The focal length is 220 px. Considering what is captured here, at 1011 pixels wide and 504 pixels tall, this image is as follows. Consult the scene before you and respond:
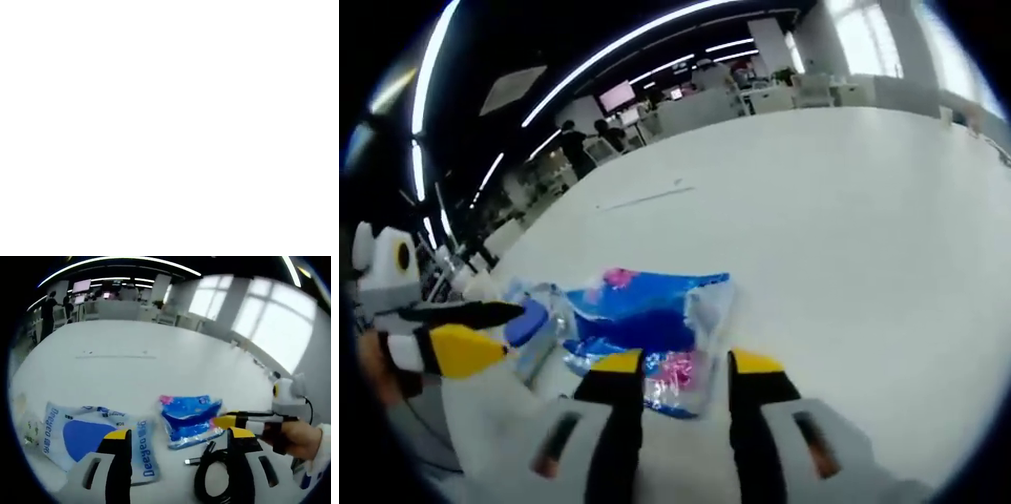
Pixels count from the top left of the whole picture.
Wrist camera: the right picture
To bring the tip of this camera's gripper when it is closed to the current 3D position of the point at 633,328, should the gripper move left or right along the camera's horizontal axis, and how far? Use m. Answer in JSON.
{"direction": "left", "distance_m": 0.045}

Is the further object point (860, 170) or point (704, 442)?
point (860, 170)

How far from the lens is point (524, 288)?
0.29 m

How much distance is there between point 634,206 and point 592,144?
9.570ft

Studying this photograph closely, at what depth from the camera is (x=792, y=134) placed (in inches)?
15.11

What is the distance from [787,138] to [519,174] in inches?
234.36

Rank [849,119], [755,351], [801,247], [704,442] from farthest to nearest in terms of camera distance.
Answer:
[849,119] → [801,247] → [755,351] → [704,442]

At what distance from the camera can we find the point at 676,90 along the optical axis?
247.4 cm

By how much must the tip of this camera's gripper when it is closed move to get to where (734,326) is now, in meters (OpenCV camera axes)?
(0.022, -0.008, 0.012)

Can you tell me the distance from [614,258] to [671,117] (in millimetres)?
1167

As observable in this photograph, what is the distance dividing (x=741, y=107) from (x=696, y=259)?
9.162 feet

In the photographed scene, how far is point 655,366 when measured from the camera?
5.18 inches

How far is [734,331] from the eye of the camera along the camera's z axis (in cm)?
13.6

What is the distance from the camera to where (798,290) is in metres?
0.14

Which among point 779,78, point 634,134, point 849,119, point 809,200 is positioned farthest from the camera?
point 634,134

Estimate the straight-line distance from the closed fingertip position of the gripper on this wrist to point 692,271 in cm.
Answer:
7.8

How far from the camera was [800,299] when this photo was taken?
0.13 meters

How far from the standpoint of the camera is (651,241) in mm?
257

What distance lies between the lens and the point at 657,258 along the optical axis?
229 millimetres

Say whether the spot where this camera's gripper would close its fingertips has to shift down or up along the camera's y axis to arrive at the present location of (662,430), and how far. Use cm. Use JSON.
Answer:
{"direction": "down", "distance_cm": 4.8}

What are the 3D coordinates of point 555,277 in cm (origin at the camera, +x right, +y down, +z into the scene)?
(-19.8, 3.3, 29.6)

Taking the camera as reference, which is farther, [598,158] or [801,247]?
[598,158]

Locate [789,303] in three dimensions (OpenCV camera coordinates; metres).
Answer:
(0.070, 0.032, 0.134)

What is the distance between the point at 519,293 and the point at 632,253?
216mm

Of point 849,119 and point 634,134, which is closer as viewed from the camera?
point 849,119

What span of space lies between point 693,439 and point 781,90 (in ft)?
10.15

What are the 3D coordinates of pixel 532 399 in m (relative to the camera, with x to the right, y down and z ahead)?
(-0.146, 0.138, 0.139)
